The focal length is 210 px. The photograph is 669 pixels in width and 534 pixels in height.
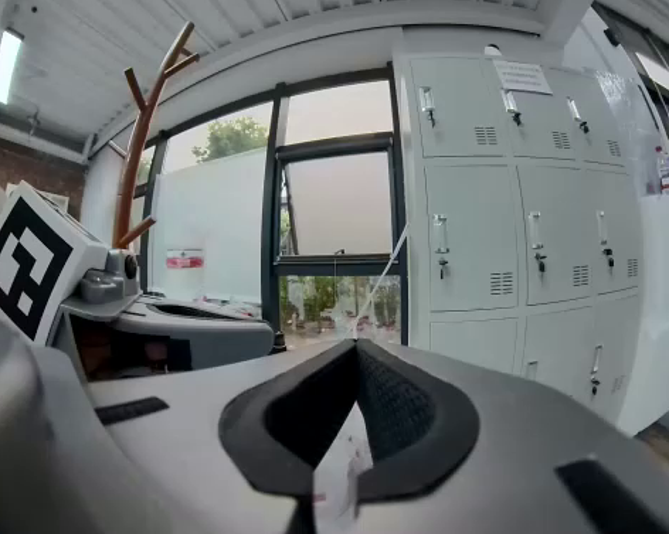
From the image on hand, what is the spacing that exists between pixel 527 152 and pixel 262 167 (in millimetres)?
1665

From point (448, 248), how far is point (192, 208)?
7.010ft

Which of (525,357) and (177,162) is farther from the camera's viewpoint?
(177,162)

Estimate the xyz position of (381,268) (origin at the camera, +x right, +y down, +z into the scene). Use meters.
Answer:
(0.285, 0.012, 1.272)

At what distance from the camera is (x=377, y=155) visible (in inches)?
52.51

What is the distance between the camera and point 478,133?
48.2cm

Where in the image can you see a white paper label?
(522,78)

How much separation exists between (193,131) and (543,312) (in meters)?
2.996

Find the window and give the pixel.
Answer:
[336, 228]

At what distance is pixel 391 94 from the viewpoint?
3.828 ft

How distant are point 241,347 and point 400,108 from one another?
155.8 cm

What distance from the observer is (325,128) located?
142.6cm

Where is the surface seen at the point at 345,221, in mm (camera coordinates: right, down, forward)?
(72, -314, 1460)

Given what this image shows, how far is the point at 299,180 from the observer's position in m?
1.525

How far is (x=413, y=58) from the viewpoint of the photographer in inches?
20.29

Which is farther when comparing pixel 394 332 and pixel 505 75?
pixel 394 332

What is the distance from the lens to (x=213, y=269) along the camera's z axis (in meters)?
1.731

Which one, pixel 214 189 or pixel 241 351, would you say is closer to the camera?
pixel 241 351

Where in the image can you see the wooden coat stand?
(133, 149)

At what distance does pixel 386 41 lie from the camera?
99.4 cm
